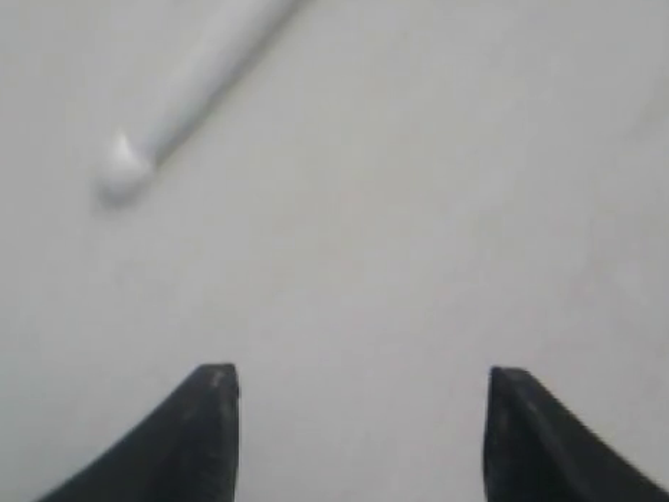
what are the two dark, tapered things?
the gripper's fingers

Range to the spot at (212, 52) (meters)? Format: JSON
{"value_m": 0.201}

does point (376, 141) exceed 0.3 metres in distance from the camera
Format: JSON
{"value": false}

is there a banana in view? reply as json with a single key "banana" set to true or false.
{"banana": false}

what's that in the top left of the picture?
it's a pale, stick-like object with a rounded tip, but it's too blurry to say exactly what it is.

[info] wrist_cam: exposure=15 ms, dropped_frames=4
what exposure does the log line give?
the log line gives an exposure of 15 ms.

